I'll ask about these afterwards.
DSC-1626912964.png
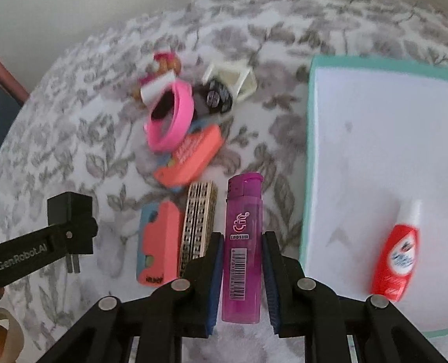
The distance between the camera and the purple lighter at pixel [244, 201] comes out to 12.5cm.
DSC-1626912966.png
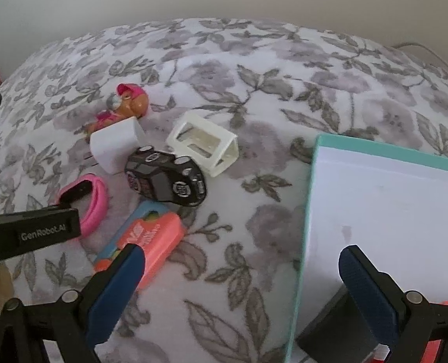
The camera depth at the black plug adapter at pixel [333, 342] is 9.6cm.
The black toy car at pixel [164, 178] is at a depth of 15.2cm.
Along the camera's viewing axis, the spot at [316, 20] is 32.6cm out.
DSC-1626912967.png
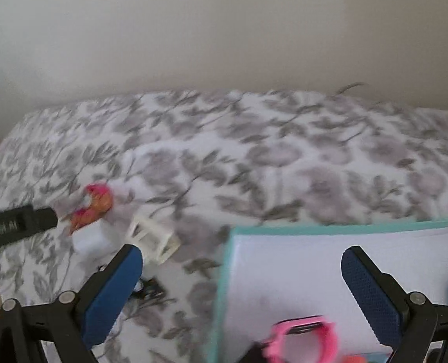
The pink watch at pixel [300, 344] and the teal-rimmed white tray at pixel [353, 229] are 11.6cm apart.
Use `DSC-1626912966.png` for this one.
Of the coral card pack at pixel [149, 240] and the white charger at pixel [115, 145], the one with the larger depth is the white charger.
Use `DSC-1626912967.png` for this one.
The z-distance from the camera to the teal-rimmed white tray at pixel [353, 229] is 19.8cm.
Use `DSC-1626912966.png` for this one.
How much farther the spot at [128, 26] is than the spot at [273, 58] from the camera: 14.2cm.
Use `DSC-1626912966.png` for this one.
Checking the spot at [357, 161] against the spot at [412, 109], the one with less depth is the spot at [357, 161].
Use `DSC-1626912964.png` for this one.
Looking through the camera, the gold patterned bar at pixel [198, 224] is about 18.3cm away.
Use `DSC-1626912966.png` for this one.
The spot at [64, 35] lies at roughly 50.3cm from the camera.
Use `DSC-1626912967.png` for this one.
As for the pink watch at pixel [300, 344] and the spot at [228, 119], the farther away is the spot at [228, 119].
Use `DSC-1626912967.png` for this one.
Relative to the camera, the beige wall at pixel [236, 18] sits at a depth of 33.6cm.
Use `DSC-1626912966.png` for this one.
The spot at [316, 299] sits 13.3cm from the camera.
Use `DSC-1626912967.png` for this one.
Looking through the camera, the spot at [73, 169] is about 36.6cm away.
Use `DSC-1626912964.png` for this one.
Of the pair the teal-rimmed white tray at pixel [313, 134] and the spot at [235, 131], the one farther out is the spot at [235, 131].
